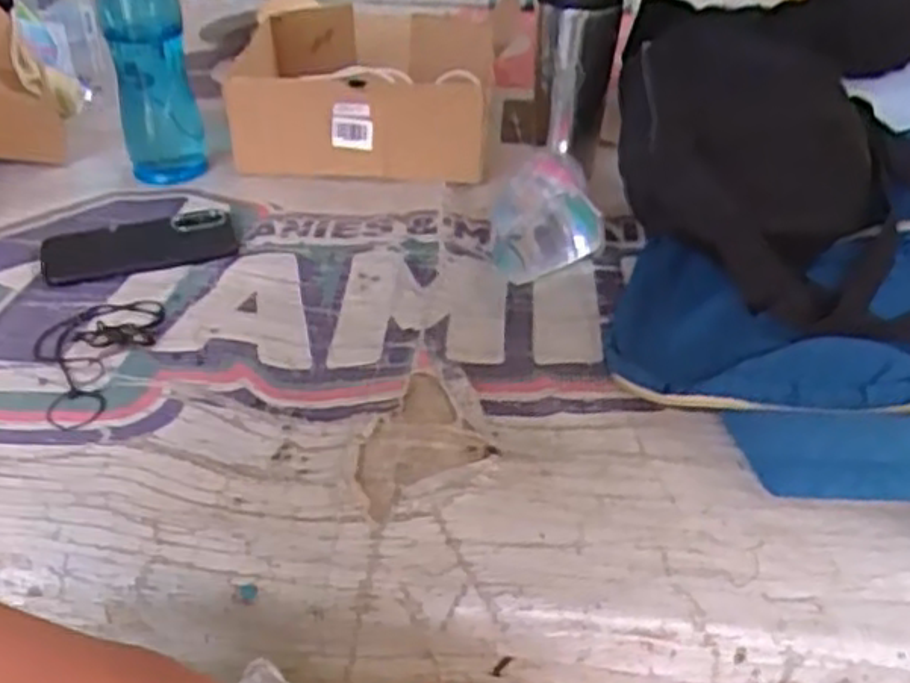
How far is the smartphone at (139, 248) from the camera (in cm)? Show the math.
Opposite edges: (41, 264), (237, 231)
True span across the view: about 17.5 cm
Span in the image = sqrt((237 - 41)^2 + (264 - 231)^2) = 199 px
Focal length: about 940 px
Depth = focal length * true span / span in the image = 940 * 17.5 / 199 = 82.7 cm
